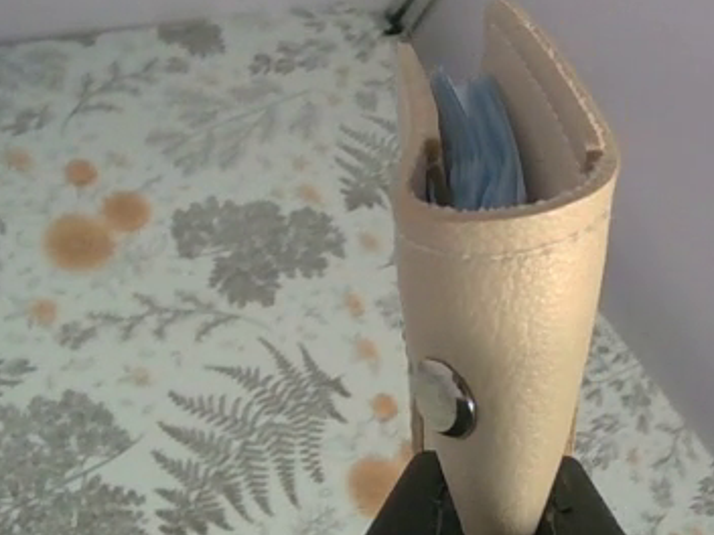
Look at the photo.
Q1. From the camera, how far is the surface at [502, 274] (cm)? Round it. Digits only.
A1. 7

Q2. Tell me the distance from the viewpoint to the surface at [80, 110]. Measure in cm. Round it. Digits only.
A2. 62

Q3. Please tell me the depth of the surface at [57, 381] as seen from the camera. Measure in cm. Round it. Digits only.
A3. 52

